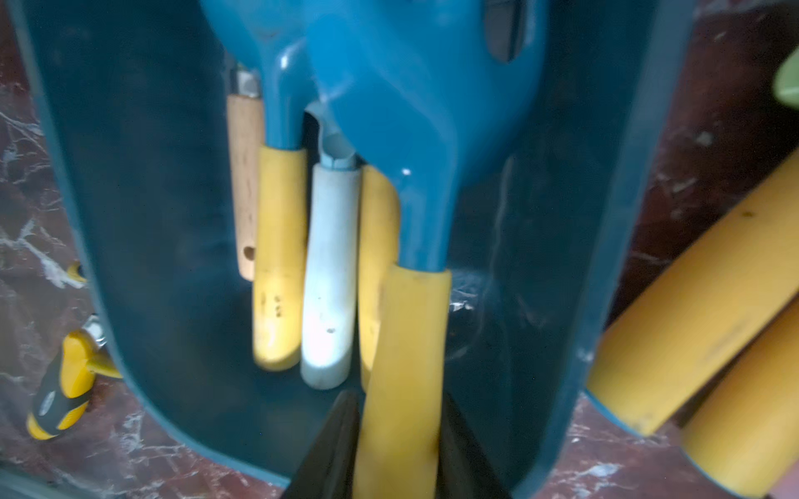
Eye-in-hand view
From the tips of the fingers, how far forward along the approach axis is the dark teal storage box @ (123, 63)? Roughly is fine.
2 in.
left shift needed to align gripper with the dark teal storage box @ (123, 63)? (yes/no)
Yes.
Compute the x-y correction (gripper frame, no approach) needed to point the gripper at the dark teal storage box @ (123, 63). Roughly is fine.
4 in left and 4 in up.
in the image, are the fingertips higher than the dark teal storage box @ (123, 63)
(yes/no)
No.
